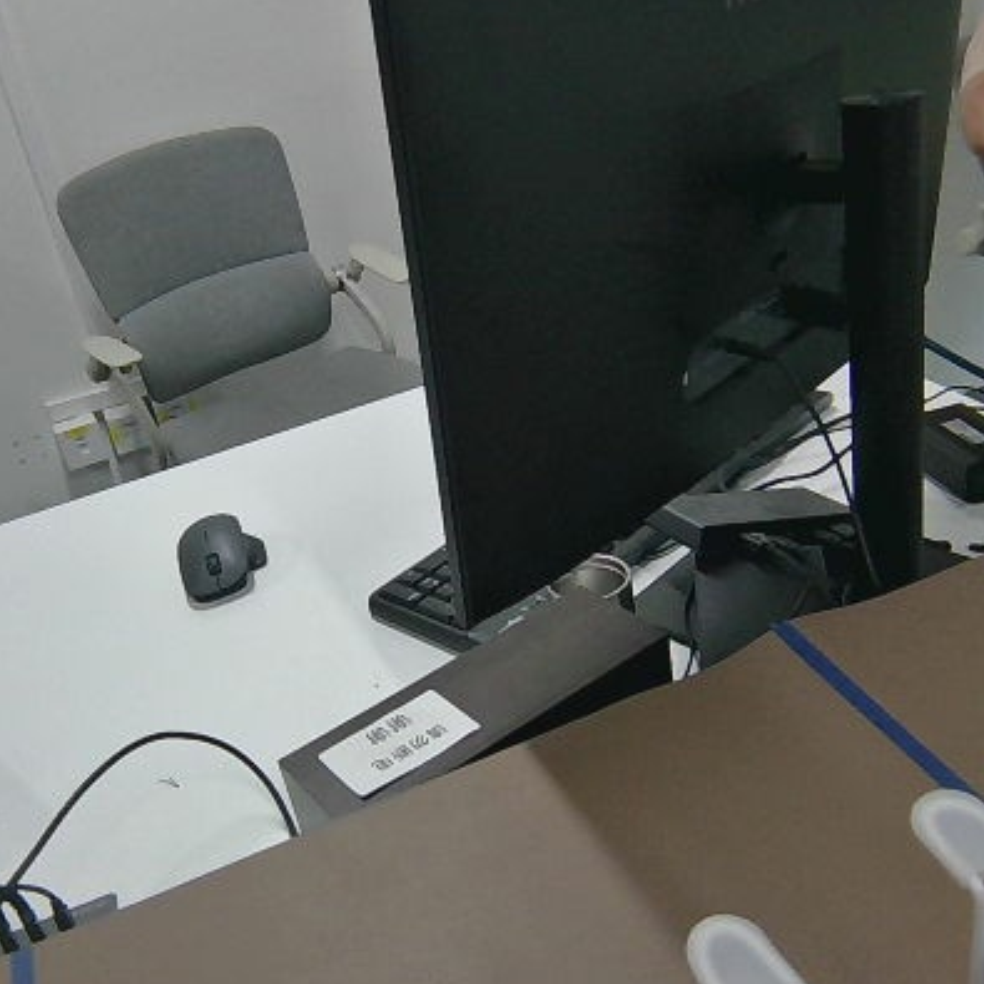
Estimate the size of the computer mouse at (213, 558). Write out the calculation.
Physical span: about 6.5 cm
Edges: (182, 574), (253, 538)
Span in the image = sqrt((253 - 182)^2 + (574 - 538)^2) = 80 px
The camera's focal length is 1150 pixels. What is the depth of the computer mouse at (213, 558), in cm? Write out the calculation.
Depth = focal length * physical span / span in the image = 1150 * 6.5 / 80 = 93.4 cm
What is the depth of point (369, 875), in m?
0.512
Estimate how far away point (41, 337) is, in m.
2.274
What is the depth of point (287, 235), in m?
2.225
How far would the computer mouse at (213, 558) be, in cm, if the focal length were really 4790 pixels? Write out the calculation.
Depth = focal length * physical span / span in the image = 4790 * 6.5 / 80 = 389.2 cm
